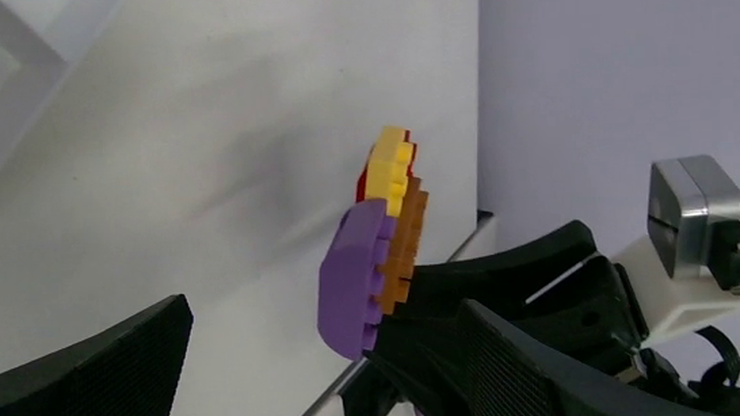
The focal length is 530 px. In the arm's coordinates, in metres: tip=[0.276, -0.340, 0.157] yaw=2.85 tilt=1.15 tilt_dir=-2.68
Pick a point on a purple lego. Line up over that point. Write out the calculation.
Purple lego: pixel (350, 279)
Going straight down, the gripper lands at: (43, 246)
Offset right in the picture ≈ 0.043 m
Offset up in the picture ≈ -0.005 m
Picture right, in the arm's axes = (cos(yaw), sin(yaw)) = (cos(2.85), sin(2.85)) = (-0.958, 0.287)
Picture up, in the arm's axes = (-sin(yaw), cos(yaw)) = (-0.287, -0.958)
Move = offset right * picture right + offset up * picture up = 0.043 * (-0.958, 0.287) + (-0.005) * (-0.287, -0.958) = (-0.040, 0.017) m
New position = tip + move = (0.276, -0.340) + (-0.040, 0.017) = (0.236, -0.323) m
Distance to move = sqrt((-0.040)^2 + 0.017^2) = 0.043 m
Lined up to begin with (within 0.02 m)? 0.043 >= 0.02, so no
